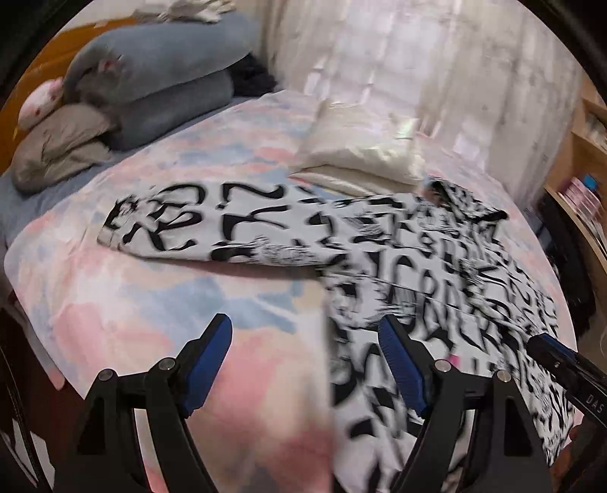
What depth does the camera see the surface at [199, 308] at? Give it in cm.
21.7 centimeters
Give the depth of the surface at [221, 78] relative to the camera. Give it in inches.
25.4 inches
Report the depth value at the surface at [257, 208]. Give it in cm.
35.1 centimeters
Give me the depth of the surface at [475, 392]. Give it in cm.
5.3 centimeters
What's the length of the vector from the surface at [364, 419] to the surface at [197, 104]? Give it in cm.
87.8 centimeters
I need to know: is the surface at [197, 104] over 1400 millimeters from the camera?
no
